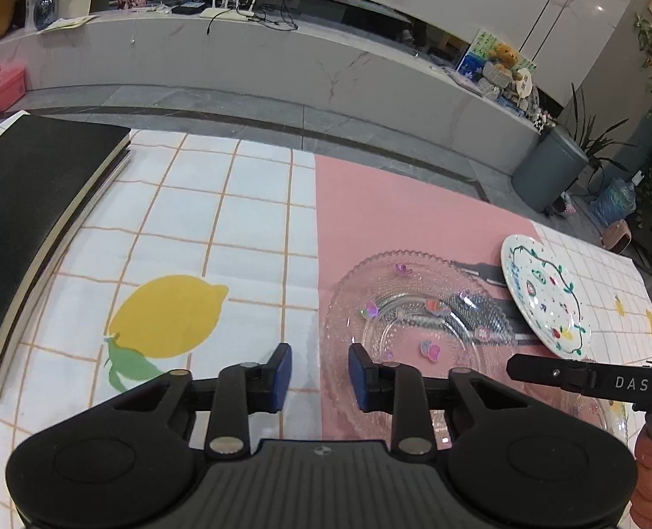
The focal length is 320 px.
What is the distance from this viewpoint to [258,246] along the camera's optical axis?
0.692ft

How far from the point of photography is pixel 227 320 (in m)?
0.174

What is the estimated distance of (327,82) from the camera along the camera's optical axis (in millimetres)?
1133

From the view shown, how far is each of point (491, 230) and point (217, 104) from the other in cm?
110.6

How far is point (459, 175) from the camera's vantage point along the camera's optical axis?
1272 mm

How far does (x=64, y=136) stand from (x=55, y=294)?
0.142m

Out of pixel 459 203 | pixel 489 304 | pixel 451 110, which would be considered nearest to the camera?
pixel 489 304

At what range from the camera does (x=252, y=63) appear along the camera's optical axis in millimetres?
1041

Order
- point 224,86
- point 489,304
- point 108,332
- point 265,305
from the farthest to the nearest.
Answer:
point 224,86, point 489,304, point 265,305, point 108,332

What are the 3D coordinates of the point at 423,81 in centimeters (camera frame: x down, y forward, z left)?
(-75.6, 112.5, -40.2)

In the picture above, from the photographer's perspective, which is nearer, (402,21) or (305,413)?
(305,413)

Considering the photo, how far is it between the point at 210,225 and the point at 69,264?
4.02 inches

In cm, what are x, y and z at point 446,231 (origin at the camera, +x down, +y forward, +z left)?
(-3.1, 28.7, -11.3)

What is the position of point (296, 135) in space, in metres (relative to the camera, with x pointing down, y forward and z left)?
(-0.453, 1.063, 0.102)

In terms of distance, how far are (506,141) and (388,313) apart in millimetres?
1551

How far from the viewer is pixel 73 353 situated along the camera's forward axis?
0.130 meters

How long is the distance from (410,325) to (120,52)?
4.670ft

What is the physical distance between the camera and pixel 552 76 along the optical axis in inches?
47.88

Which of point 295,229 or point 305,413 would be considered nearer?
point 305,413

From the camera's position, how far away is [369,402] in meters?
0.101

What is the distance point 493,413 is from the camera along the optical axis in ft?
0.213

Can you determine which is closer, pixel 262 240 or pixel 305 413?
pixel 305 413

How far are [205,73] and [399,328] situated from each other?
126.6 centimetres
